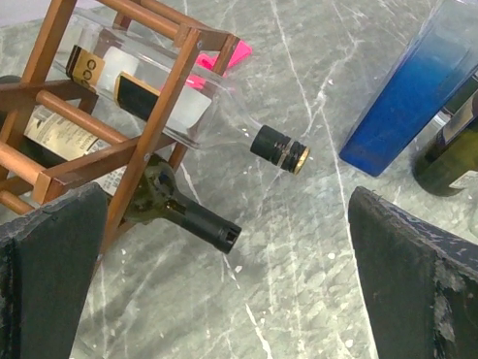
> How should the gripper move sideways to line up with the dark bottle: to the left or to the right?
left
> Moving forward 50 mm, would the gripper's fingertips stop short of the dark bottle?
Yes.
